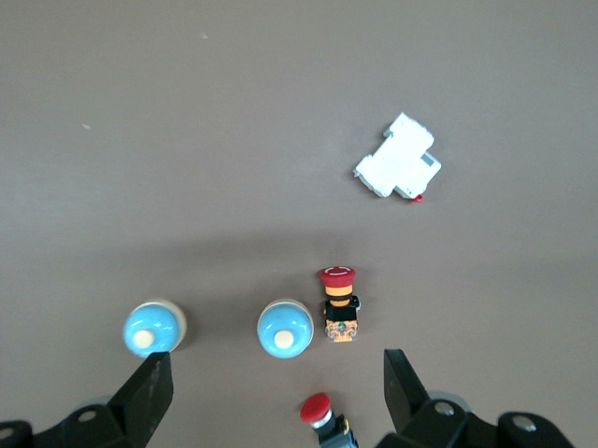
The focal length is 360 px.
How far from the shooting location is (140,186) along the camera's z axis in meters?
0.41

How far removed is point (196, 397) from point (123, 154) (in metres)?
0.30

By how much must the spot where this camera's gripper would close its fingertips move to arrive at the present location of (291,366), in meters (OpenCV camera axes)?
(-0.001, 0.106, 0.259)

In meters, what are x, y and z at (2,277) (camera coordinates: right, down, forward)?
(-0.354, 0.062, 0.424)

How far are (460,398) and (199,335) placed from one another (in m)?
0.31

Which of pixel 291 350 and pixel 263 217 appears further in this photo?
pixel 263 217

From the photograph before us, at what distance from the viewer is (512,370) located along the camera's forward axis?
1.357 feet

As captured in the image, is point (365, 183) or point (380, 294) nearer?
point (365, 183)

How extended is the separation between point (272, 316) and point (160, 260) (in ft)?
0.48

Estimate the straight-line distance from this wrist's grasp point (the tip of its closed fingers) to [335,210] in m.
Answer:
0.26

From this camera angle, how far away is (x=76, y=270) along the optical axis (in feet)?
1.38

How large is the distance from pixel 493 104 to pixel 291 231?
261 millimetres

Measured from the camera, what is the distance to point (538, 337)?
1.343 feet

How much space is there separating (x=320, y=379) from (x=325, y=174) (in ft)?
0.78

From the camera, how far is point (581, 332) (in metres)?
0.41

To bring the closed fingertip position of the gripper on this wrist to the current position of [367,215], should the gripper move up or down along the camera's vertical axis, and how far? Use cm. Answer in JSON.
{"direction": "up", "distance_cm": 7.1}

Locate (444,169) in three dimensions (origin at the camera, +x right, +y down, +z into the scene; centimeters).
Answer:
(15.8, -6.2, 39.7)

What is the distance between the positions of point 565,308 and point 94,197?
551 millimetres

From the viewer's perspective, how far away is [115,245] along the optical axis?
1.367 ft

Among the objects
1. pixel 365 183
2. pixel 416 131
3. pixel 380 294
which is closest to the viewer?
pixel 416 131

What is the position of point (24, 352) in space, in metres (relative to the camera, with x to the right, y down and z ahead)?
(-0.333, 0.153, 0.431)

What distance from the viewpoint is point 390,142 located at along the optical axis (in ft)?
1.19

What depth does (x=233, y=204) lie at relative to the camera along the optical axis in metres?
0.41

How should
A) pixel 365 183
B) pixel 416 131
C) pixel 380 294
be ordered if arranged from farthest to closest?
pixel 380 294, pixel 365 183, pixel 416 131

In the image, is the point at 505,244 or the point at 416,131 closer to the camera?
the point at 416,131

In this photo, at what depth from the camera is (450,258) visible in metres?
0.41

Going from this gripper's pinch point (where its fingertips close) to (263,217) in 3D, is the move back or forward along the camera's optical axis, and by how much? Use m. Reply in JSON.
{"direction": "forward", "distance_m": 0.245}
